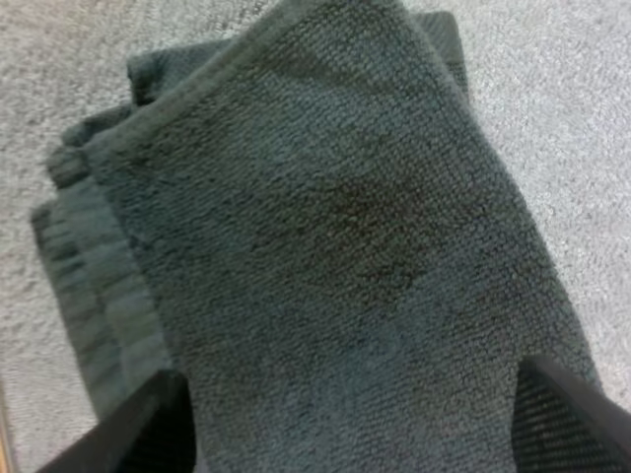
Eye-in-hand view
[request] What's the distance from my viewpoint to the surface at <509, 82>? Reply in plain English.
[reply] 9.0 in, roughly.
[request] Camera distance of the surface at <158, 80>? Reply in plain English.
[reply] Around 8.7 in.
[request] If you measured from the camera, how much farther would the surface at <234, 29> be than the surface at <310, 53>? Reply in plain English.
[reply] The gap is 2.2 in.
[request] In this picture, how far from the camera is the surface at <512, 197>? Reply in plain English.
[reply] Depth: 7.1 in.
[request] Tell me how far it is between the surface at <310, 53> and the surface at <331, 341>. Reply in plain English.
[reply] My estimate is 3.4 in.
